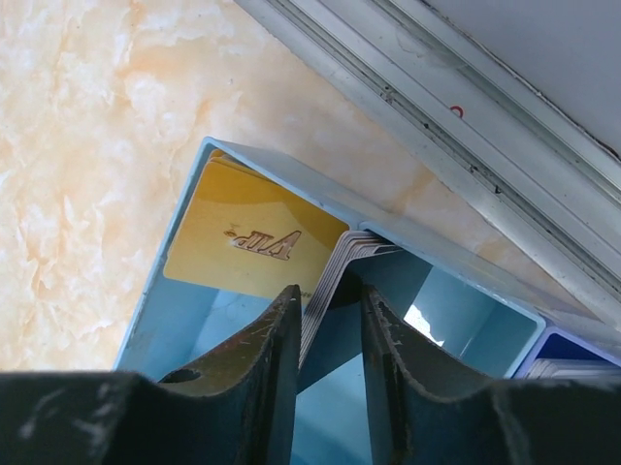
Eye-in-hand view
Which is farther out, point (576,200) or point (250,338)? Reply in plain English.
Point (576,200), it's more distant.

Is point (358,323) nearer the camera than point (388,313), or is it the reverse? Reply in plain English.
Looks like point (388,313).

How far away does point (472,232) sit from the point where this was shot in mm? Reply in plain English.
212 mm from the camera.

How far does point (208,321) lie from the point of view of this shot in mm? Reply in plain English.
About 267 mm from the camera.

Depth reading at point (575,409) in mm? Reply in plain English.
Its depth is about 30 mm.

